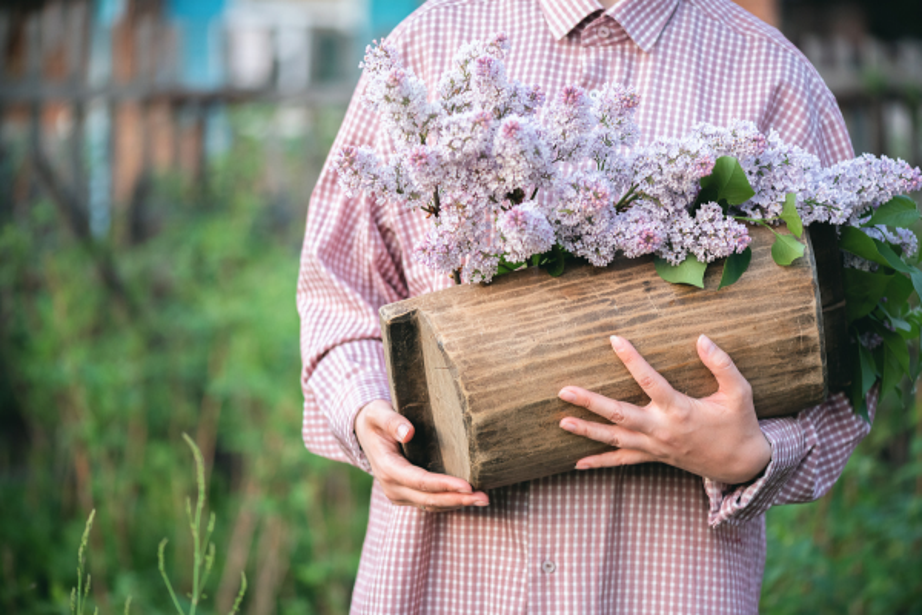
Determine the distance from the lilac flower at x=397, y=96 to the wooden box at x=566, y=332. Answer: 24.8 cm
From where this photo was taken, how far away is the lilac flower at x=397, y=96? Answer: 90.3 cm
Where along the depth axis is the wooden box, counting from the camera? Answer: 97.5 cm
